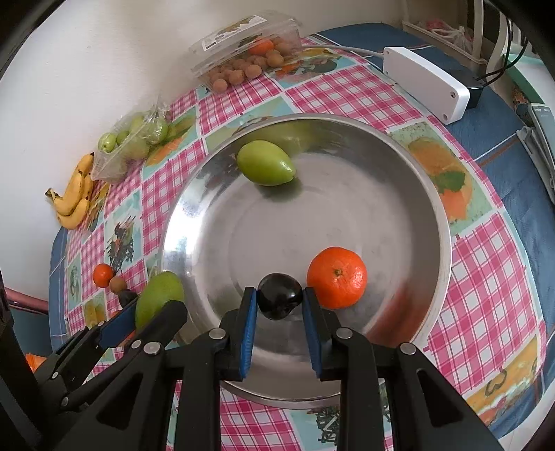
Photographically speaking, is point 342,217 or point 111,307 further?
point 111,307

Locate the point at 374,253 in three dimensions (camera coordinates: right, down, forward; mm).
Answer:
(73, 20, 147)

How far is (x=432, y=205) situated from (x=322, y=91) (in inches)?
7.51

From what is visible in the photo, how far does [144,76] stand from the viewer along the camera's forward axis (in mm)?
287

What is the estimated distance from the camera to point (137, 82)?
290mm

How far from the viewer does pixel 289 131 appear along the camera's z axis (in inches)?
7.34

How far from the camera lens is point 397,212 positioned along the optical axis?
0.479 ft

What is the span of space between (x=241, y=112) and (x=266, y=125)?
0.296 ft

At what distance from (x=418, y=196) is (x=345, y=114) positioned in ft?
0.413

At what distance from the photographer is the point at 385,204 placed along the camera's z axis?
0.504 ft

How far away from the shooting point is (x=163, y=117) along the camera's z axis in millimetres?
281

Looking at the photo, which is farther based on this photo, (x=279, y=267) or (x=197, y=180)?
(x=197, y=180)

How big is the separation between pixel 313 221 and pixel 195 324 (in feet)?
0.436

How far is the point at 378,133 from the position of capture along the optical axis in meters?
0.144

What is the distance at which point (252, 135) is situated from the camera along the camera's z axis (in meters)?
0.192

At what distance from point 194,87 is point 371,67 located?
33.1 cm

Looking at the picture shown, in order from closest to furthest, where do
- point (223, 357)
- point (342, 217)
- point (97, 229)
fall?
1. point (223, 357)
2. point (342, 217)
3. point (97, 229)

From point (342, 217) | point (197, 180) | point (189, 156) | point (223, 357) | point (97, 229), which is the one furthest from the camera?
point (97, 229)

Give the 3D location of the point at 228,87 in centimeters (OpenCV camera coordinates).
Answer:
(-7.9, -22.7, 29.3)

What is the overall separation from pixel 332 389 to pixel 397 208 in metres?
0.136

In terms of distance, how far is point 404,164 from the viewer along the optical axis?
5.19 inches

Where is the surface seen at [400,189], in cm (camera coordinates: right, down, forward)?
(9.3, -2.8, 14.2)

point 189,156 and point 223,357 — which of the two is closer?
point 223,357
